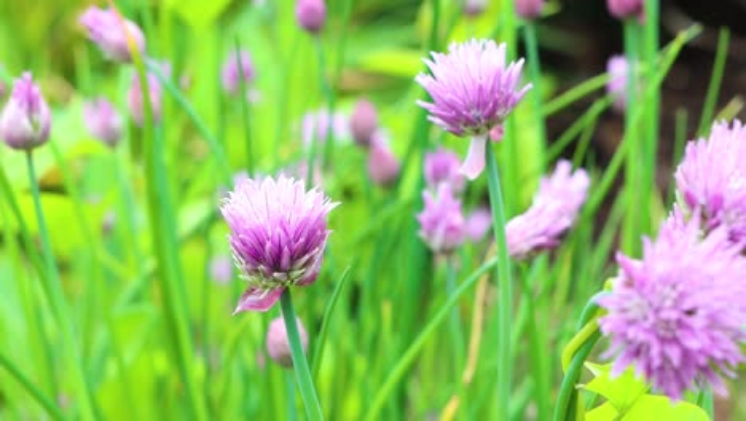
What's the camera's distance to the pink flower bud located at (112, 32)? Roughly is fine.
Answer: 476 mm
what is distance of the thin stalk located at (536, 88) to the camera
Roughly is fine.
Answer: 512 mm
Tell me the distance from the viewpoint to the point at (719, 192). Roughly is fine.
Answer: 301 mm
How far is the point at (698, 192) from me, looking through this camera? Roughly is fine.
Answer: 302 mm
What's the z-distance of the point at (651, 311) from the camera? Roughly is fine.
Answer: 276 mm
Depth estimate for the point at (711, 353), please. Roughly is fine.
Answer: 277 mm
